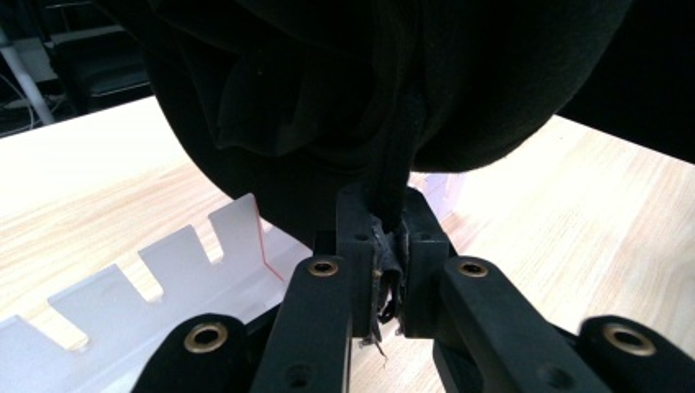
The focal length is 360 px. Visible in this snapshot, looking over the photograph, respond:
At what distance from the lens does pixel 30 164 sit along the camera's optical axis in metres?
0.332

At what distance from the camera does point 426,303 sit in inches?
3.28

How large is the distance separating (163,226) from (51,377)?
4.99 inches

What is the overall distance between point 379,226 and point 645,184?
388 millimetres

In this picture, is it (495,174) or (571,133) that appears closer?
(495,174)

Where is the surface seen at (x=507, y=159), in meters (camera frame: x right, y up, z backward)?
(0.167, 0.039, -0.371)

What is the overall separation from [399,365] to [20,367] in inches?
7.21

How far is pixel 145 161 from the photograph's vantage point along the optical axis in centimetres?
34.4

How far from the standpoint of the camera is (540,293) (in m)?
0.247

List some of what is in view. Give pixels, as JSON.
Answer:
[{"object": "cap", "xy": [369, 81]}]

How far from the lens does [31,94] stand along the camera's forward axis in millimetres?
1242

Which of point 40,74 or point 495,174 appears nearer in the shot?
point 495,174

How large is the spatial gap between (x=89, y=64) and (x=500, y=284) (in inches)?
47.53

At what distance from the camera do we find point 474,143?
0.275 ft

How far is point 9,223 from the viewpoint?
27.6 cm

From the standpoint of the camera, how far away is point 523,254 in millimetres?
274

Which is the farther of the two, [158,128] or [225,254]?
[158,128]

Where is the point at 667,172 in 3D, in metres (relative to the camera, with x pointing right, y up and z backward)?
(0.334, 0.025, -0.368)
